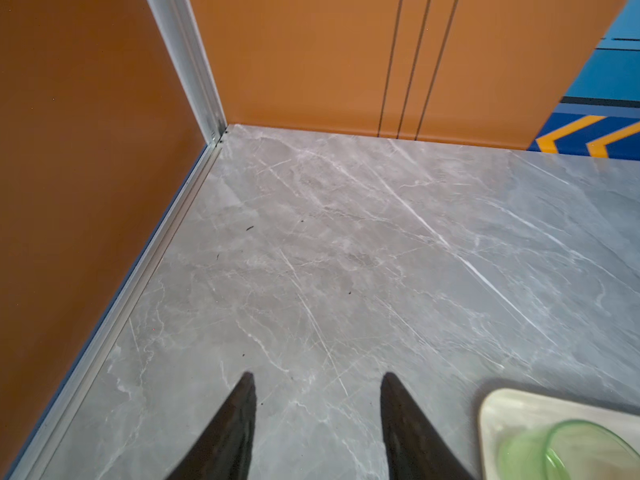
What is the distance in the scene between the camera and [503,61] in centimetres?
40.4

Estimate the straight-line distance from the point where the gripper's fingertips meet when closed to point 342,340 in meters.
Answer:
0.226

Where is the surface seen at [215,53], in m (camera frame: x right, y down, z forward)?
(-0.185, -0.307, 0.468)

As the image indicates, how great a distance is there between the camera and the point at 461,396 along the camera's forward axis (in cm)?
27.8

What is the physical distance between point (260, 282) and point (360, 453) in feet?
0.665

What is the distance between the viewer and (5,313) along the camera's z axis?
0.262m

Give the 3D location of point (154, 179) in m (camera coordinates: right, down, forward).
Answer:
(-0.269, -0.093, 0.435)

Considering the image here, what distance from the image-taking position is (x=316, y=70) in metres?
0.460

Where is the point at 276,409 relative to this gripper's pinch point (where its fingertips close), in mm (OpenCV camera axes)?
(-43, 112, 182)

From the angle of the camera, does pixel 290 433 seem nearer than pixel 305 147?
Yes

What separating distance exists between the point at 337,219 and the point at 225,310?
19.4 centimetres

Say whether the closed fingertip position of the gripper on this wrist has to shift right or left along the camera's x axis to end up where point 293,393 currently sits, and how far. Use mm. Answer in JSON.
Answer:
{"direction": "left", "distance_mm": 27}

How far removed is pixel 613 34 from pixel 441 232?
335mm

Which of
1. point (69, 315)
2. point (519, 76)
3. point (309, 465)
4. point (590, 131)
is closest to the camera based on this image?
point (309, 465)

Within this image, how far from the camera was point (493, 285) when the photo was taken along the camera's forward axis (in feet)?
1.122

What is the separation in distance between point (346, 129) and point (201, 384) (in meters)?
0.466

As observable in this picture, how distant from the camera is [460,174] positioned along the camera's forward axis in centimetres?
44.9

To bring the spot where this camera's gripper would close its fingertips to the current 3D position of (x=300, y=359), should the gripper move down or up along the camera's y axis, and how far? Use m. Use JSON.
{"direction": "down", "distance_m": 0.075}

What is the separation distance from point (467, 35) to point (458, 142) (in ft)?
0.560

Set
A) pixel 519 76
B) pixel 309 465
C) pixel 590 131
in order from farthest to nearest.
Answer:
pixel 590 131 > pixel 519 76 > pixel 309 465

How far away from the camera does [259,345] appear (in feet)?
1.021

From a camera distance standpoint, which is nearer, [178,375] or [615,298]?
[178,375]

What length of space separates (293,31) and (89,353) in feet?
1.684

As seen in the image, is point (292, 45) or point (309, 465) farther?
point (292, 45)

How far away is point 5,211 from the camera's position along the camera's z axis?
253 mm

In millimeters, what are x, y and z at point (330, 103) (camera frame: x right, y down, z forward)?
(20, -240, 501)

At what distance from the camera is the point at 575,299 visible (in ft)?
1.079
